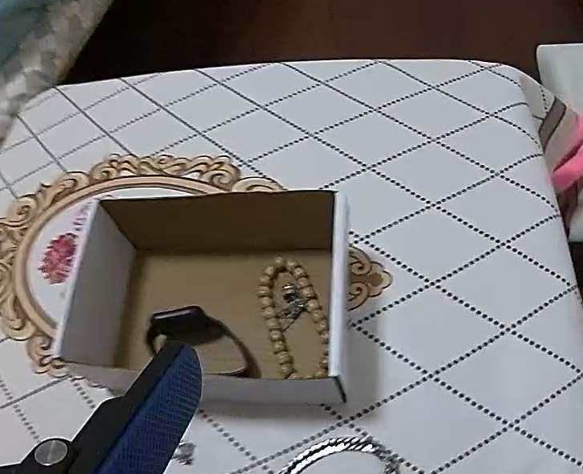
**Question:** Find the distance between pixel (466, 35) and the camera. Give it in inches. Return JSON.
**Answer:** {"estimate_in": 45.4}

**Question:** nearer the camera? pixel (515, 385) or pixel (363, 68)
Return JSON.
**Answer:** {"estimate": "pixel (515, 385)"}

**Question:** Would you say pixel (495, 302) sits under 5 inches away from the camera? Return JSON.
**Answer:** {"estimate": false}

**Question:** Can you tell how far pixel (450, 55) is from the camera? Give it in inches. Return JSON.
**Answer:** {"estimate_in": 44.3}

**Question:** What's the z-distance of pixel (352, 314) from the camera? Give it in inches. Return JSON.
**Answer:** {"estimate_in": 13.6}

**Question:** Estimate depth: pixel (54, 294). Give it in inches. Return JSON.
**Answer:** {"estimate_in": 15.6}

**Question:** How much distance lies between pixel (515, 385) and pixel (495, 302), point to point? Give it in inches. Return JSON.
**Answer:** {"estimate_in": 2.5}

